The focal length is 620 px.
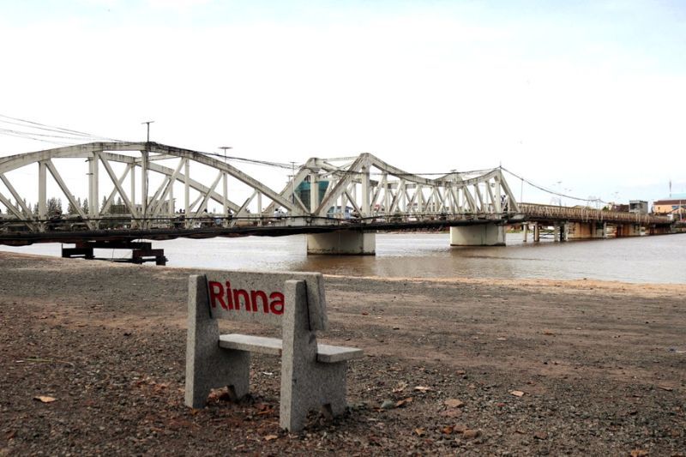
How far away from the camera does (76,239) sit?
3306 cm

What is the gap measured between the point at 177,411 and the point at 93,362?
6.72 feet

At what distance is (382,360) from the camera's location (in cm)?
686

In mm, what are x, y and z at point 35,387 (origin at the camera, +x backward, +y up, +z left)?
(-5430, -1394, 2701)

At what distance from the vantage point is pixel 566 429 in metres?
4.66

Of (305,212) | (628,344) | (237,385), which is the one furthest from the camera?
(305,212)

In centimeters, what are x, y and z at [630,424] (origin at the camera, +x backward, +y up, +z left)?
(-474, -151, -221)

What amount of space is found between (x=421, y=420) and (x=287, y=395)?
44.4 inches

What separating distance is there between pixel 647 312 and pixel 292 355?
907 centimetres

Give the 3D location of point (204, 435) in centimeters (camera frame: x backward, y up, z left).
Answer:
(-439, -148, 98)

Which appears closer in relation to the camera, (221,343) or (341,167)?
(221,343)

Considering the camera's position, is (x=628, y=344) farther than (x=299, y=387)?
Yes

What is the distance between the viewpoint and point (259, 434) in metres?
4.43

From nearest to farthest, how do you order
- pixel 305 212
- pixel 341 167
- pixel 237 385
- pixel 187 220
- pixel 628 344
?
1. pixel 237 385
2. pixel 628 344
3. pixel 187 220
4. pixel 305 212
5. pixel 341 167

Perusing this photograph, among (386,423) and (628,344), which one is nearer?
(386,423)

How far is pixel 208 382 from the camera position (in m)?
5.01

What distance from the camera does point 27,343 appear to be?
7.36 metres

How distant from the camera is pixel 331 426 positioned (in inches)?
182

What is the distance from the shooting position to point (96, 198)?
3662 cm

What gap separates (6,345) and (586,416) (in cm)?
625

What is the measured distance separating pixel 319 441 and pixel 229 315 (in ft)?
3.90

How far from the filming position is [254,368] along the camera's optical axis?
253 inches

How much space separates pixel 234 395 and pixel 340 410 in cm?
96
